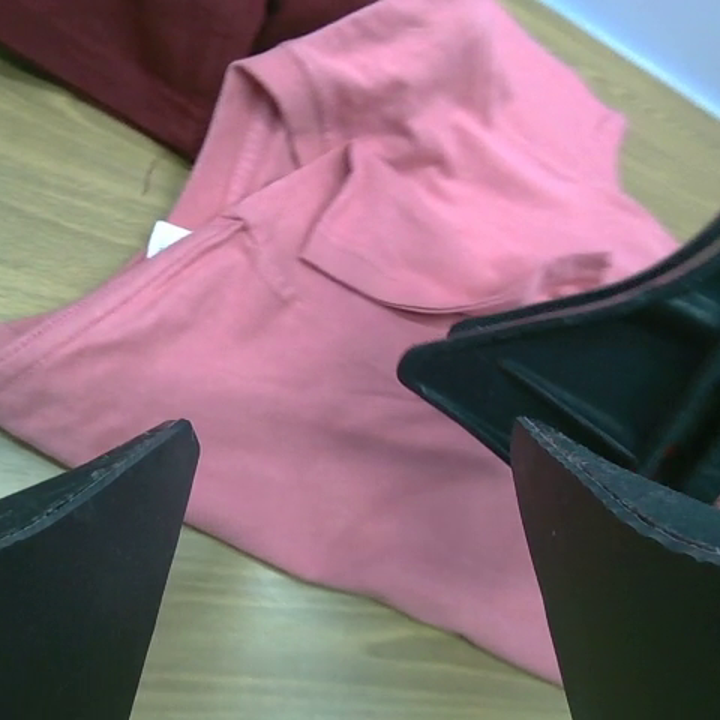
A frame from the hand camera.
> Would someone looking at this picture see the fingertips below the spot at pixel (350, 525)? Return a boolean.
false
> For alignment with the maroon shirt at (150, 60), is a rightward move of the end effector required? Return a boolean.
false
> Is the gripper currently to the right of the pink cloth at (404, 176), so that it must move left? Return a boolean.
false
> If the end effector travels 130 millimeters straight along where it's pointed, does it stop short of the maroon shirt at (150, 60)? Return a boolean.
true
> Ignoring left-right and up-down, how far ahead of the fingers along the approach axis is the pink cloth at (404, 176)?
approx. 22.0 centimeters
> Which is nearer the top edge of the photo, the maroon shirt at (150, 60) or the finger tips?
the maroon shirt at (150, 60)
